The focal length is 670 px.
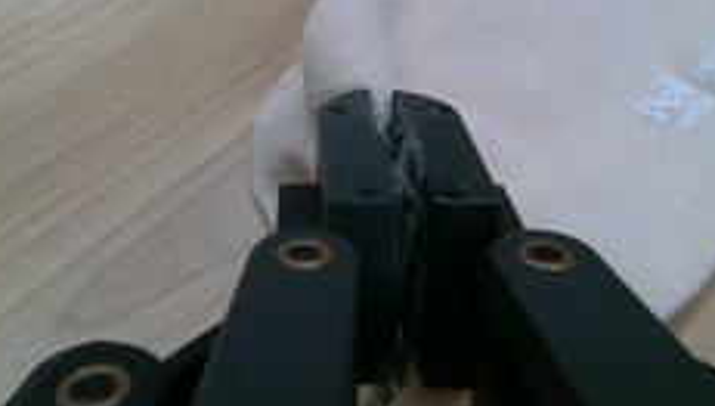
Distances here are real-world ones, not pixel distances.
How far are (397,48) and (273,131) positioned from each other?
2.7 centimetres

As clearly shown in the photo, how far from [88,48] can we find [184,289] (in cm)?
5.4

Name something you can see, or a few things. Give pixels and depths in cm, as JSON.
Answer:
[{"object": "sock", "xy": [620, 32], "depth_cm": 13.3}]

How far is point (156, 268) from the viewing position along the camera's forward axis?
0.363ft

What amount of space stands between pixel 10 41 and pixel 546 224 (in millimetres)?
105

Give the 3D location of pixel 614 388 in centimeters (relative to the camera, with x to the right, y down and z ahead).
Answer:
(2.0, 1.5, 5.7)

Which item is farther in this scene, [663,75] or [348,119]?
[663,75]

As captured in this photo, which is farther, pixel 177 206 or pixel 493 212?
pixel 177 206

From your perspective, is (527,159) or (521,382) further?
(527,159)

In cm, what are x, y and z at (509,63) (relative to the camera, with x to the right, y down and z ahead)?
(2.8, -2.6, 12.3)

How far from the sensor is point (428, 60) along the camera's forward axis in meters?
0.119

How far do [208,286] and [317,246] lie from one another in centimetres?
4.2

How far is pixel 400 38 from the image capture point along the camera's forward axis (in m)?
0.119

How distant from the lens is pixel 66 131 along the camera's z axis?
11.8 cm

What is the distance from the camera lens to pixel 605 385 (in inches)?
2.24

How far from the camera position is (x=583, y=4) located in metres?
0.135

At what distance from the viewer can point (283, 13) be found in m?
0.137

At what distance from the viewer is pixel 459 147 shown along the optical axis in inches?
3.49
